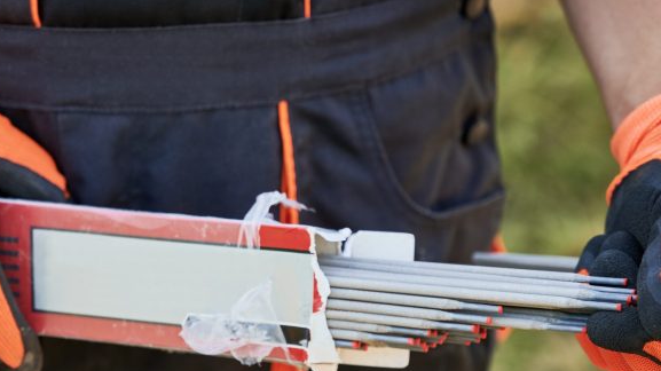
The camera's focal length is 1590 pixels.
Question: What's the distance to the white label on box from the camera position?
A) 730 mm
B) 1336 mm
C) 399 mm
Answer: A)

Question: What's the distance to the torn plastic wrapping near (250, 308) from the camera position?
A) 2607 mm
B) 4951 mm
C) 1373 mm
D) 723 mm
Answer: D)

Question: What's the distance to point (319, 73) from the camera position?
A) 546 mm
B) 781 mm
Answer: B)

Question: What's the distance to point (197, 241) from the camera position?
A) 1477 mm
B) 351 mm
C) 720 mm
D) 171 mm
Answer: C)

